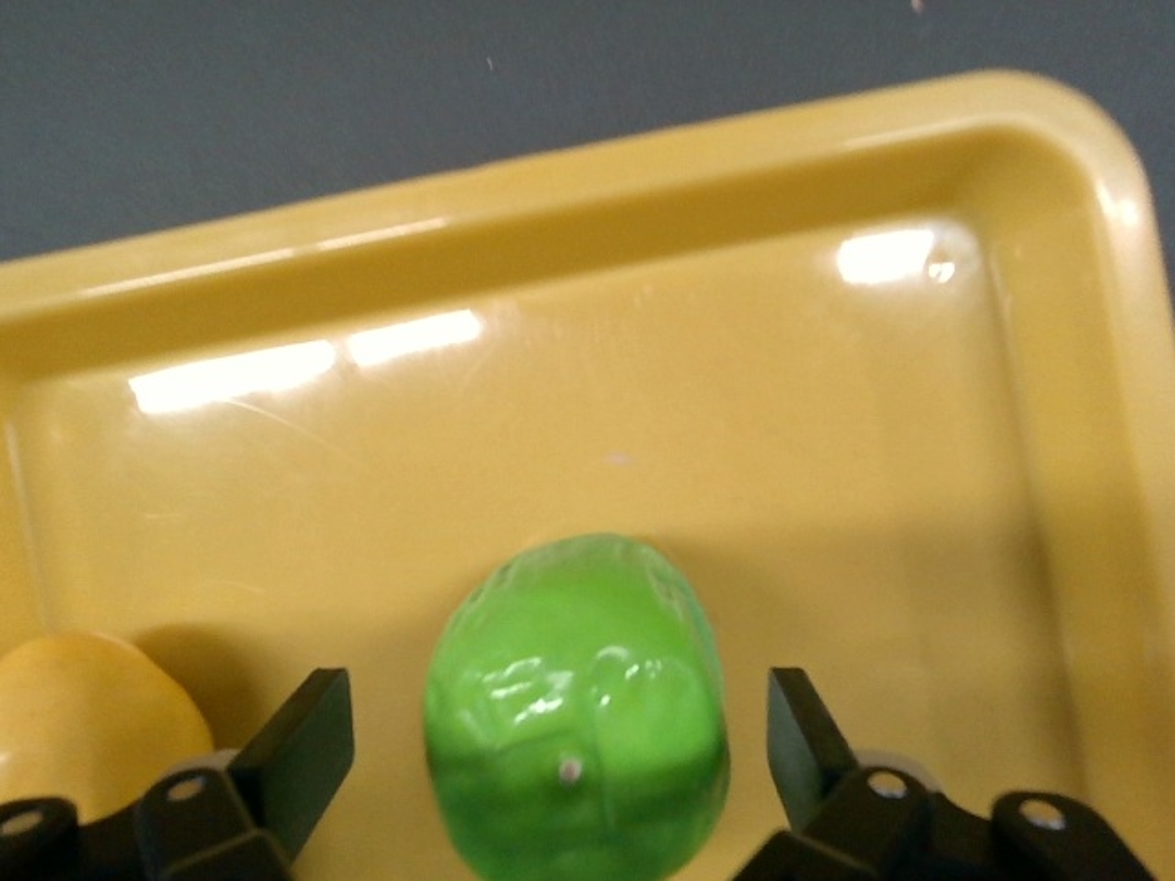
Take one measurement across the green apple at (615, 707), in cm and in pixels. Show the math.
True size ≈ 5.8 cm
Endpoints: (425, 707), (724, 707)
Apparent size = 724 - 425 = 299 px
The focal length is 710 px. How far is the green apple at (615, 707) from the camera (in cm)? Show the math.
Distance = focal length * true size / apparent size = 710 * 5.8 / 299 = 13.8 cm
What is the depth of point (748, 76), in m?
0.203
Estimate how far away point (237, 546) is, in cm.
20.6
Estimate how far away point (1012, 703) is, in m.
0.197
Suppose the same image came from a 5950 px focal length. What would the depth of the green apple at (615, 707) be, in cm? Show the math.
Distance = focal length * true size / apparent size = 5950 * 5.8 / 299 = 115.4 cm
